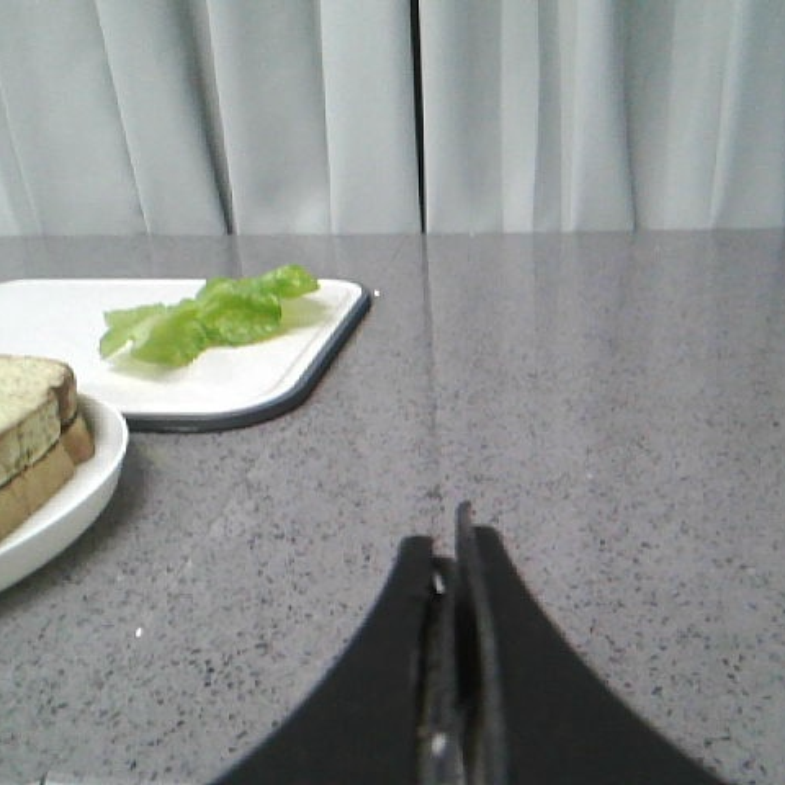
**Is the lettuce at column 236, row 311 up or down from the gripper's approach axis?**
Down

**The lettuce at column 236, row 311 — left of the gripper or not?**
Yes

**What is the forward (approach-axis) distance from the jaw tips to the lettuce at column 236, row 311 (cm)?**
38 centimeters

